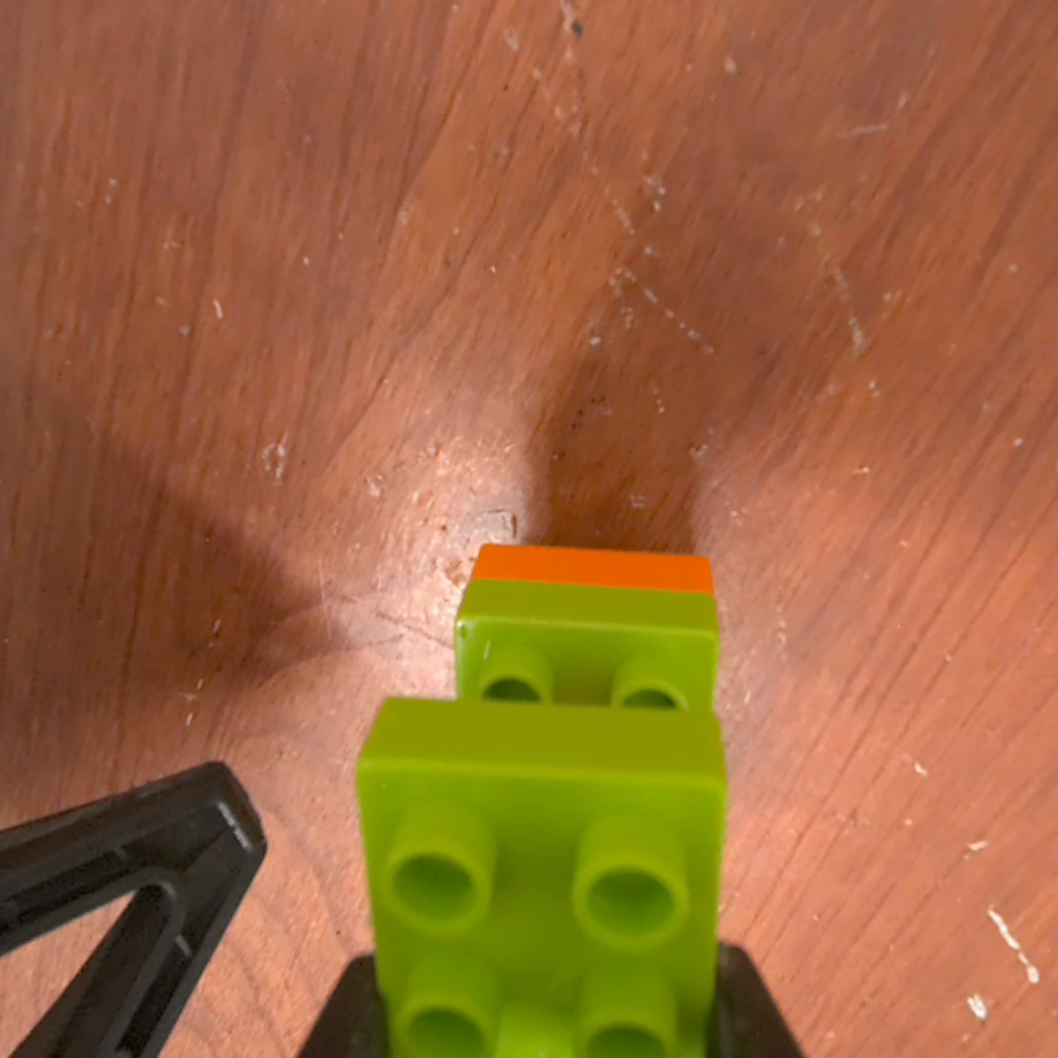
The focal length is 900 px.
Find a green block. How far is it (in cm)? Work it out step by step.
Position in the image: (543, 819)
Endpoints: (384, 1001), (707, 1011)
Apparent size = √((707 - 384)² + (1011 - 1001)²) = 323 px
Actual size ≈ 2.9 cm
Distance from the camera = focal length × actual size / apparent size = 900 × 2.9 / 323 = 8.1 cm
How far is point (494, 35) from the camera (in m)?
0.12
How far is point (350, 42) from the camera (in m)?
0.12
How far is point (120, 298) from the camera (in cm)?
13.7
